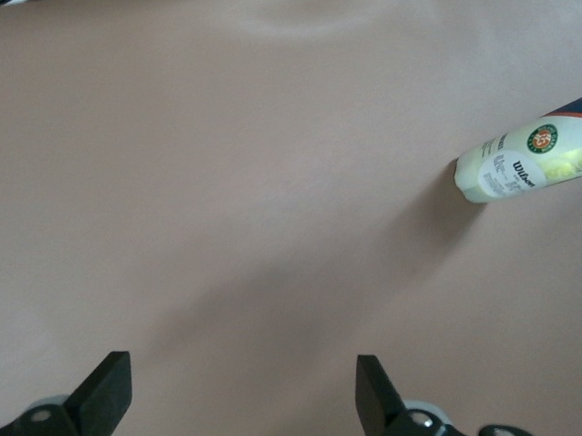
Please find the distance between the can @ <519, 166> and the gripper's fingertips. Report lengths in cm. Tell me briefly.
roughly 39.1 centimeters
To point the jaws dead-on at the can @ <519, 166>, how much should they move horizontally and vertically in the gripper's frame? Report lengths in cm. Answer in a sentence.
The gripper should go 27.7 centimeters to the right and 11.0 centimeters up.
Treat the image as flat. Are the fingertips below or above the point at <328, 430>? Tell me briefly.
In the image, the fingertips are above the point at <328, 430>.
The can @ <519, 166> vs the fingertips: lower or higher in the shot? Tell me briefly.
In the shot, the can @ <519, 166> appears higher than the fingertips.
